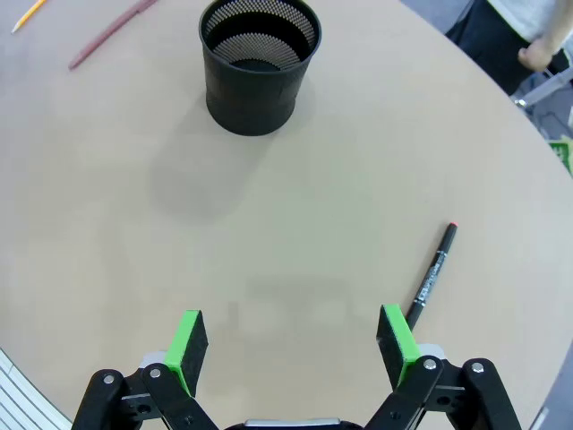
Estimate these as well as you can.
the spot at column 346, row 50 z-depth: 31.0 centimeters
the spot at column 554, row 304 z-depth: 31.1 centimeters
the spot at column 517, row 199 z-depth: 31.9 centimeters
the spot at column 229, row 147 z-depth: 27.5 centimeters
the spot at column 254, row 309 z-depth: 25.8 centimeters
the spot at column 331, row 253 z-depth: 27.5 centimeters
